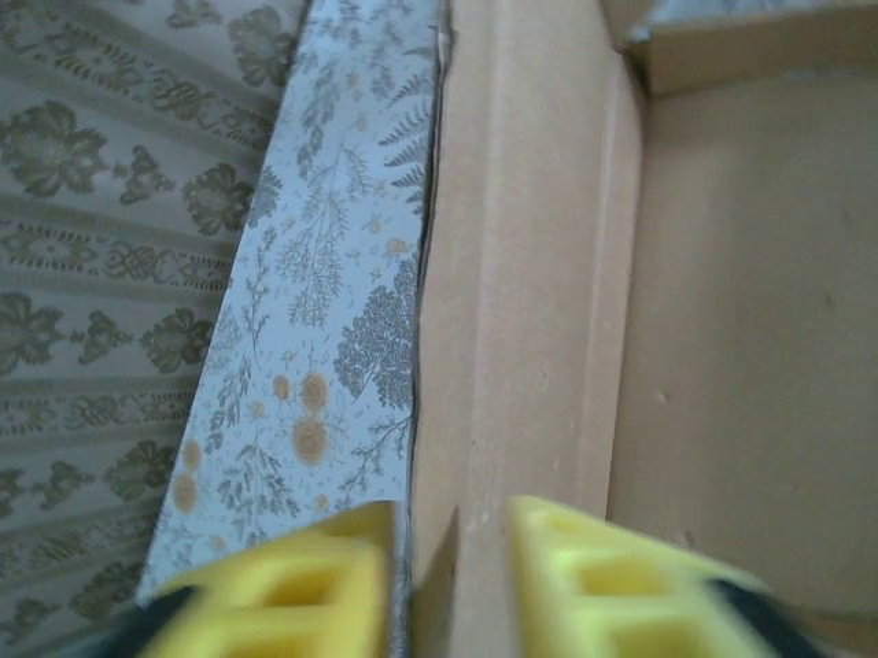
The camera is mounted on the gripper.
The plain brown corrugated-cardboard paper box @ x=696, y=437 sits twenty-four centimetres from the gripper's fingertips.
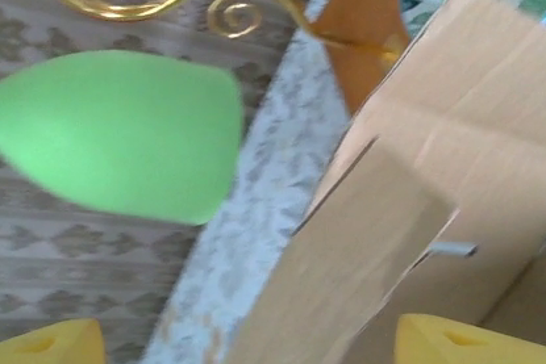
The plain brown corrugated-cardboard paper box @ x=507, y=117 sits sixteen centimetres from the gripper's fingertips.
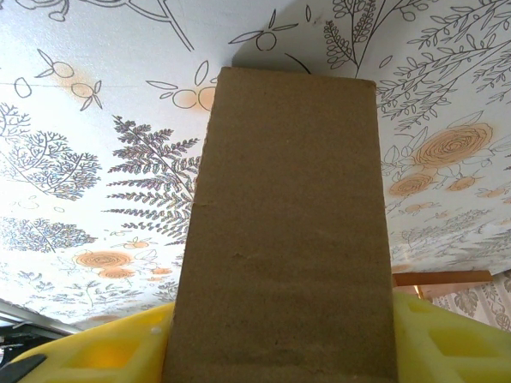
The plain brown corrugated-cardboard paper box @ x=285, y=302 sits two centimetres from the gripper's fingertips.
